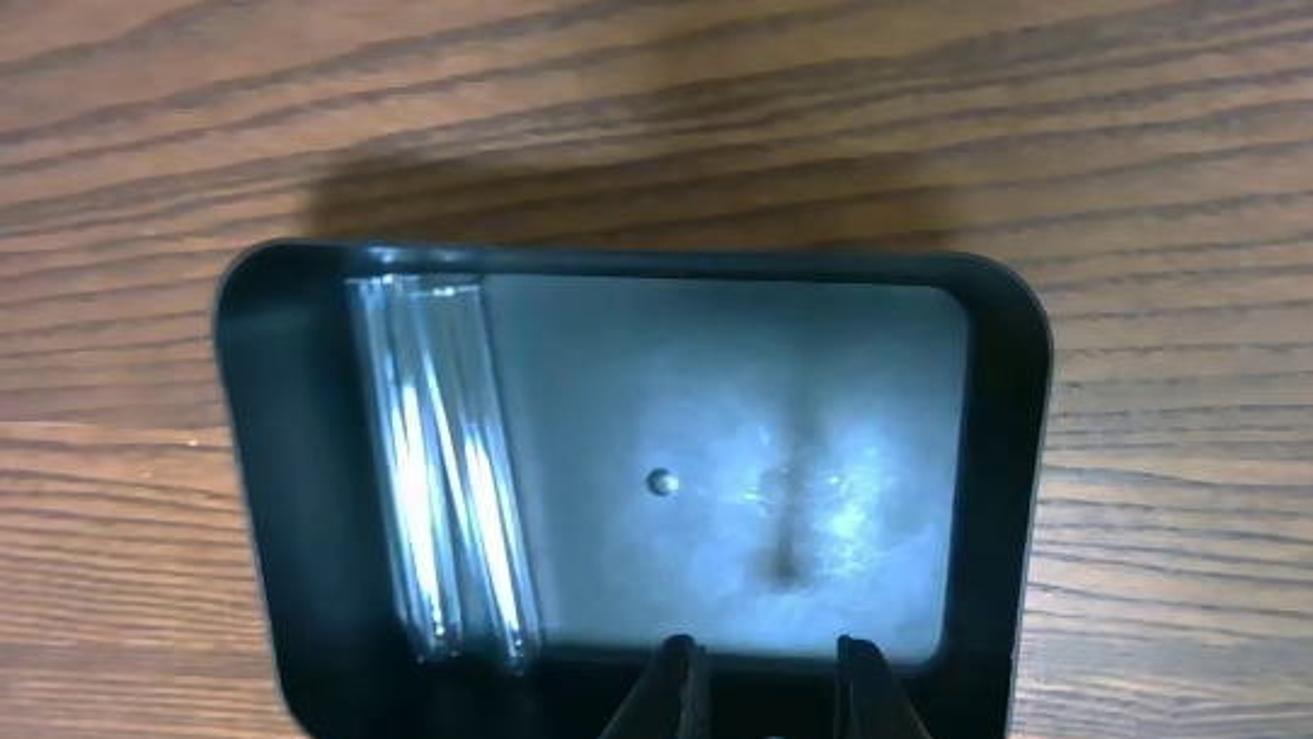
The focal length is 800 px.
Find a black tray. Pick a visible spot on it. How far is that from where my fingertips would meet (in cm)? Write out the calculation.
Where the fingertips would meet: pixel (773, 687), depth ≈ 9.9 cm
Black tray: pixel (815, 379), depth ≈ 21.1 cm
Ahead = object depth - fingertip depth = 21.1 - 9.9 = 11.2 cm
Right of the fingertips ≈ 1.1 cm
Down from the fingertips ≈ -4.8 cm
Total distance = √(ahead² + right² + down²) = √(11.2² + 1.1² + (-4.8)²) = 12.2 cm
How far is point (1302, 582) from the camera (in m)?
0.221
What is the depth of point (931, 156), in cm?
19.7
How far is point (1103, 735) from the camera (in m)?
0.236
